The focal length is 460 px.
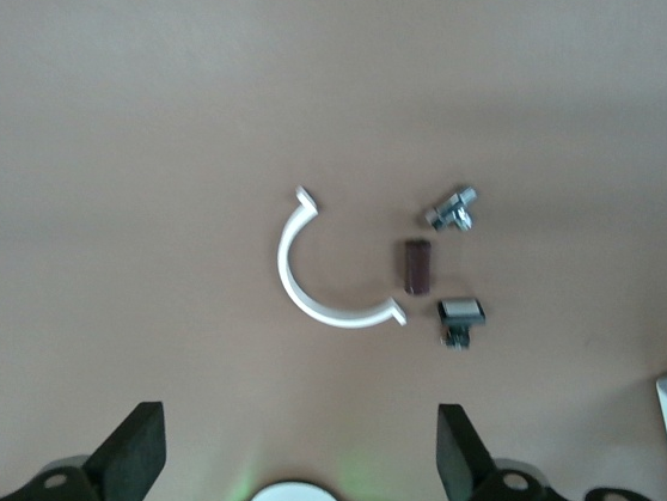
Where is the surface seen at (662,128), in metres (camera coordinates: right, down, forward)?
(0.348, -0.129, 0.490)

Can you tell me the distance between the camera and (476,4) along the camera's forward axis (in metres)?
0.448

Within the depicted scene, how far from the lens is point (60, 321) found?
58.1 cm

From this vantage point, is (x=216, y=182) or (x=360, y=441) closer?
(x=216, y=182)

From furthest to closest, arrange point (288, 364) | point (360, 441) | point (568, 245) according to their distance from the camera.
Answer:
point (360, 441)
point (288, 364)
point (568, 245)

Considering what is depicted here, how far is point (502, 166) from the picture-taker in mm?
505

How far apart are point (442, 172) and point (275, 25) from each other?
0.753 ft

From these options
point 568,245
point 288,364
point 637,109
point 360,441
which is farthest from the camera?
point 360,441

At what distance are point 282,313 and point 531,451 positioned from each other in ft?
1.340

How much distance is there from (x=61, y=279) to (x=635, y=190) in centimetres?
67.7

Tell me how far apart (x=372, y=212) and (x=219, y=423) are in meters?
0.367

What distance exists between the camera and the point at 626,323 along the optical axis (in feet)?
1.888

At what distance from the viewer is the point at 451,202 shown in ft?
1.653

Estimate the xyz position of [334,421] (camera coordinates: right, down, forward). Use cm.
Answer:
(0.1, 23.5, 63.5)

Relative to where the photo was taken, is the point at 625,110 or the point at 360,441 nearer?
the point at 625,110

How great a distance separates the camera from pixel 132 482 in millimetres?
126

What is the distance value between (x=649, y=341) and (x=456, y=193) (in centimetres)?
32.7

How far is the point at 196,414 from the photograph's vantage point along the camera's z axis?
0.634 metres

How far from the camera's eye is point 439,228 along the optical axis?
516 millimetres

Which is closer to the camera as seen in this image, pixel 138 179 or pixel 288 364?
pixel 138 179

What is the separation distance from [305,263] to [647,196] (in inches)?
15.46

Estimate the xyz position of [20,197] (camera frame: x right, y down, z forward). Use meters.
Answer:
(-0.357, -0.060, 0.522)

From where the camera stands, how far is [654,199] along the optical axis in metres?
0.518
